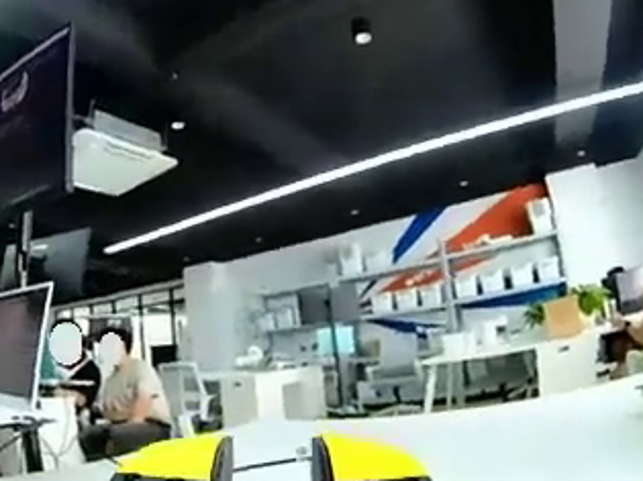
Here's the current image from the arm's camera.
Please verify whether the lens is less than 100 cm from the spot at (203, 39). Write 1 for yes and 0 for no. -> 0
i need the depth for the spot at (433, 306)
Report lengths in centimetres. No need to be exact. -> It's 482 cm away.
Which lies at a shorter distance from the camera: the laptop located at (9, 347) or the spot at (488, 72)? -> The laptop located at (9, 347).
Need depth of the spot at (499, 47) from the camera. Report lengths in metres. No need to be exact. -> Approximately 2.92 m.
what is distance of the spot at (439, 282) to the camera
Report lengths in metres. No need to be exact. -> Depth: 4.90 m.
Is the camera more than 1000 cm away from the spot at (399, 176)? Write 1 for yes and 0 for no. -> 0
